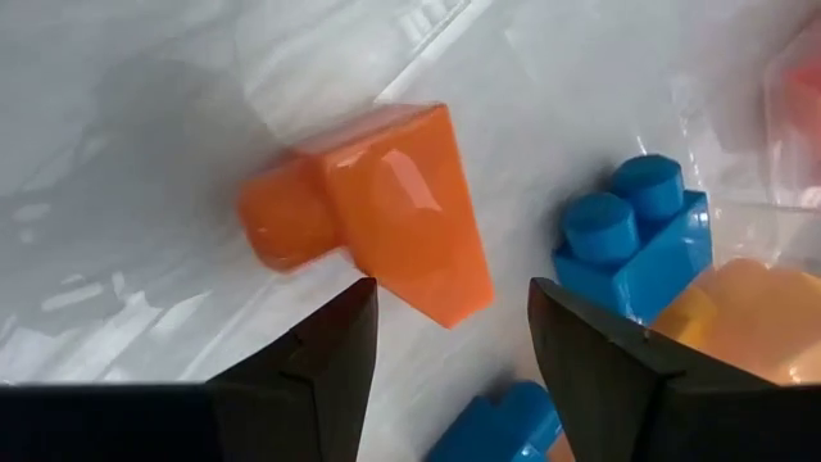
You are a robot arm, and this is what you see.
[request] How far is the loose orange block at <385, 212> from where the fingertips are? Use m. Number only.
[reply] 0.029
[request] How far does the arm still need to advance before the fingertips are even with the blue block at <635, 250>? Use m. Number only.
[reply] 0.056
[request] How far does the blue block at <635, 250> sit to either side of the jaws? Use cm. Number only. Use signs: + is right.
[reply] 8.0
